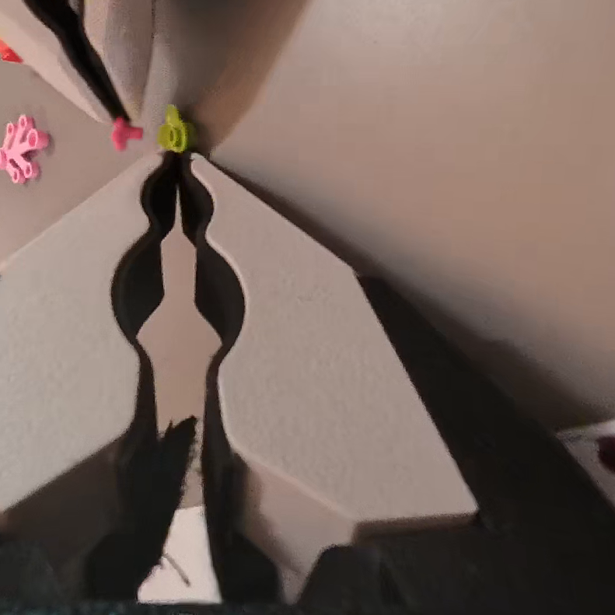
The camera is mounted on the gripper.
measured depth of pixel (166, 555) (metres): 0.167
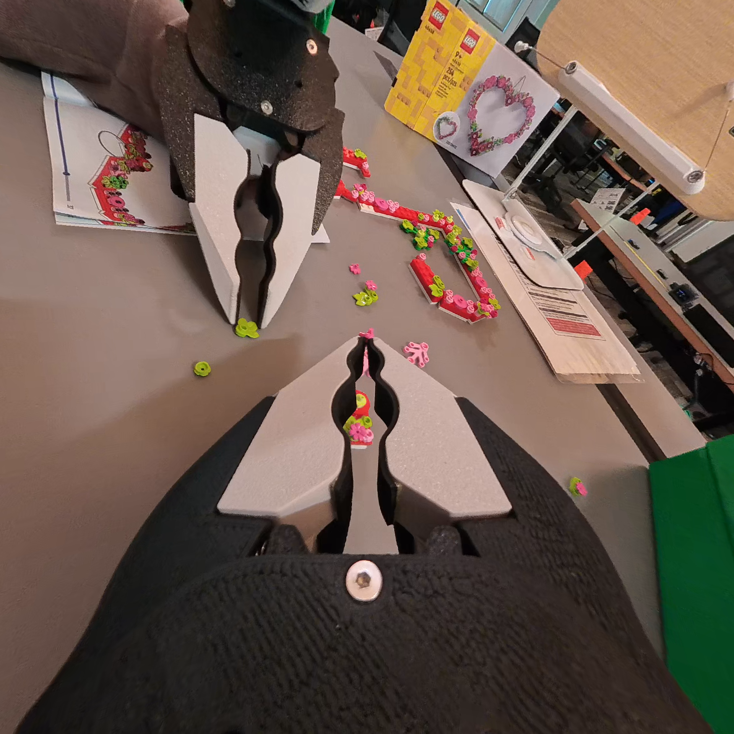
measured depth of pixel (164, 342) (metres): 0.164
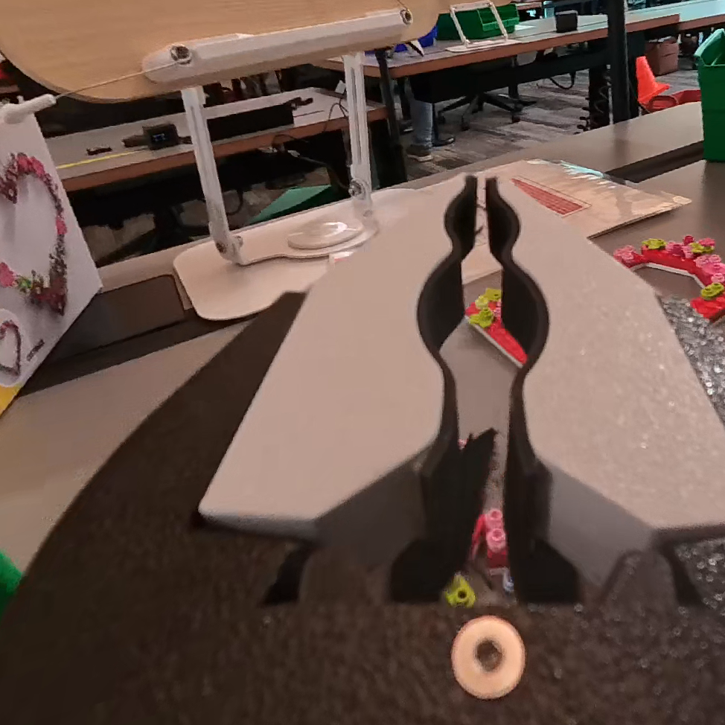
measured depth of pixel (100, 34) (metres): 0.343
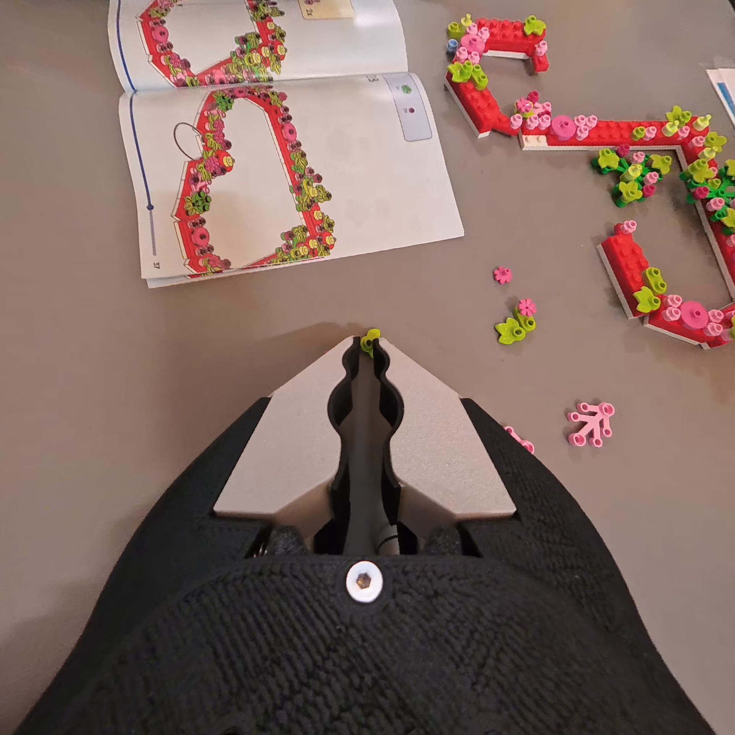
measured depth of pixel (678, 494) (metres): 0.157
